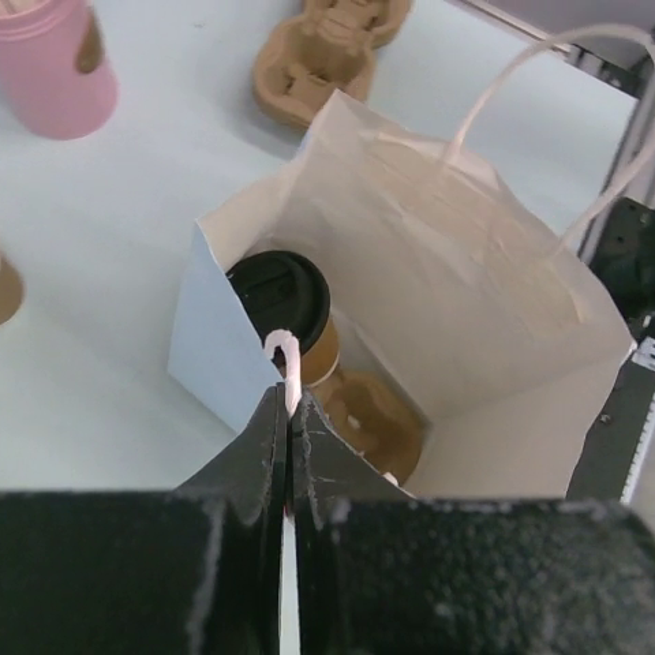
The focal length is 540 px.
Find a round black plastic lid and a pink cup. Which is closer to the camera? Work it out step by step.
Round black plastic lid: at (283, 289), depth ≈ 36.1 cm
Pink cup: at (42, 55), depth ≈ 41.5 cm
Depths: 36.1 < 41.5
Closer to the camera: round black plastic lid
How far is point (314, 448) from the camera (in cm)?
9.6
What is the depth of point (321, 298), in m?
0.355
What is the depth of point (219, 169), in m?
0.530
